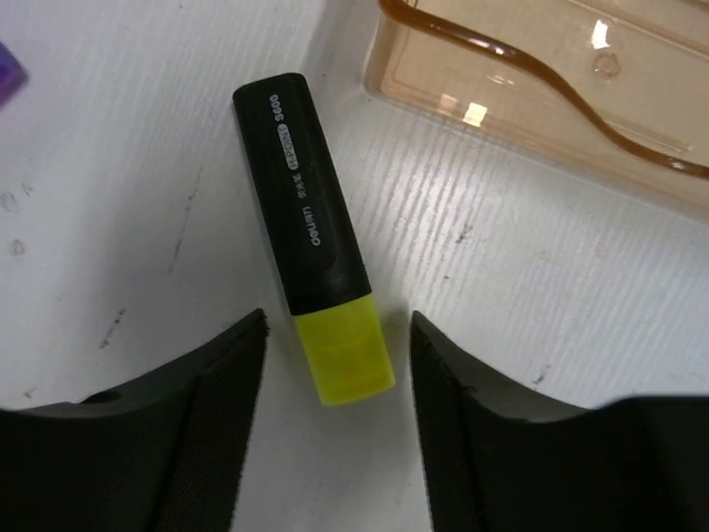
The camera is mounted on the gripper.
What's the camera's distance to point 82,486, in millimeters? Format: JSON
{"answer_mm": 56}
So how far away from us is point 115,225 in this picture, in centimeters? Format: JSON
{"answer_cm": 14.4}
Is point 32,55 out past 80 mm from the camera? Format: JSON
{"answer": true}
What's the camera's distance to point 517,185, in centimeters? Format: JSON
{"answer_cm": 15.2}
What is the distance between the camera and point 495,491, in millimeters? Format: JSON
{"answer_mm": 63}
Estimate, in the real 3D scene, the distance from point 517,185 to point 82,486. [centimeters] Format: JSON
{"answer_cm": 14.6}
